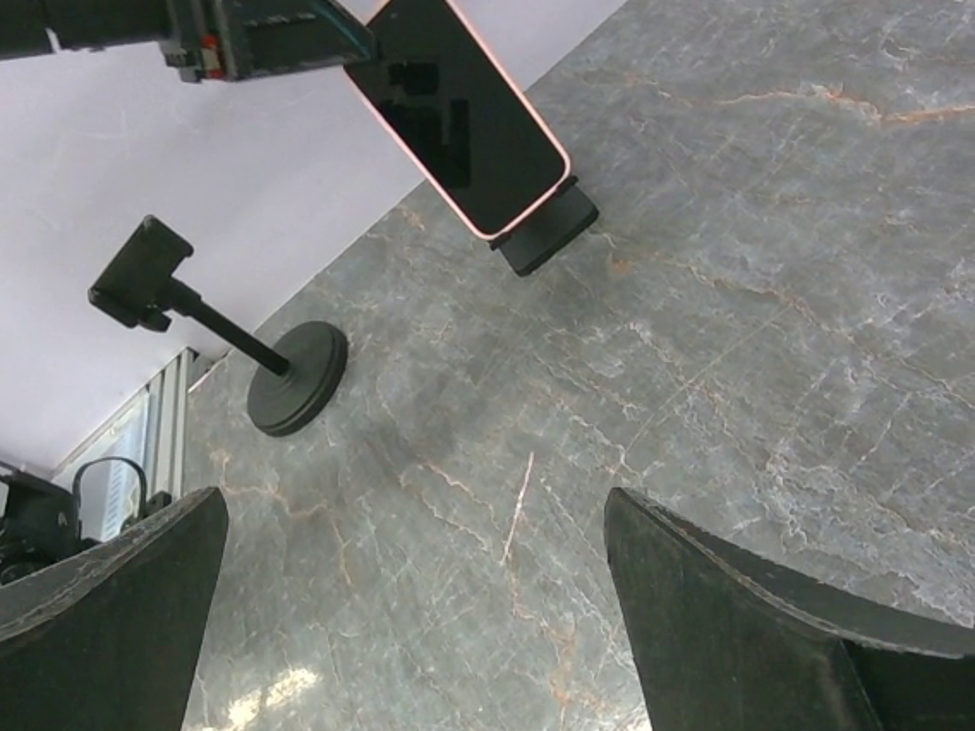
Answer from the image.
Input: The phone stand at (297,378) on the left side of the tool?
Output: yes
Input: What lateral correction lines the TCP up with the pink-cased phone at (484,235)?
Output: right: 46 mm
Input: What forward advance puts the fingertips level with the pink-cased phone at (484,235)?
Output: 301 mm
